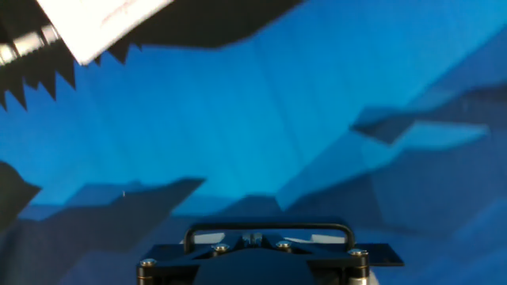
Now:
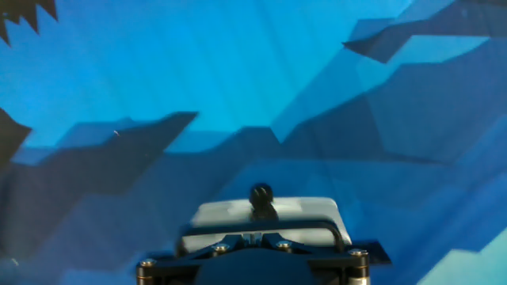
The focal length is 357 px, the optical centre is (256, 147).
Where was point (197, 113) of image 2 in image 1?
[204, 179]
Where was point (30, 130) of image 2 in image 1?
[40, 189]
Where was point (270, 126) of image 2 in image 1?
[275, 195]
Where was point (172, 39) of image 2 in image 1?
[184, 110]
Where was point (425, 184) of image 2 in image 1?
[423, 262]
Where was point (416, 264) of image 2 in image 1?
out of view
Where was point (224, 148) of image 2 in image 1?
[229, 215]
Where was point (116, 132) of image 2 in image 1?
[123, 193]
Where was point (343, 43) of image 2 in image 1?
[349, 126]
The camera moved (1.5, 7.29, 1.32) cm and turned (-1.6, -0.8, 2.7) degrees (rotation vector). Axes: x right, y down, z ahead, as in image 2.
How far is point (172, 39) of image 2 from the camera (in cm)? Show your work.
Match in image 1: (184, 110)
Lens distortion: small
With the camera's turn undone = (184, 110) rotated by (1.6, 0.8, -2.7) degrees = (187, 103)
Parallax in y = 103 − 39 = 64 px
Pixels from centre = 103 − 147 = -44 px
Depth = (focal length × move down − pixels from centre × move ahead) ÷ parallax = (357 × 7.29 − (-44) × 1.32) ÷ 64 = (2602.53 − (-58.08)) ÷ 64 = 2660.61 ÷ 64 = 41.6 cm
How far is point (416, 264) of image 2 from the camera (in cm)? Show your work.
Match in image 1: out of view, so can't triangulate
Estimated depth ≈ 44.3 cm
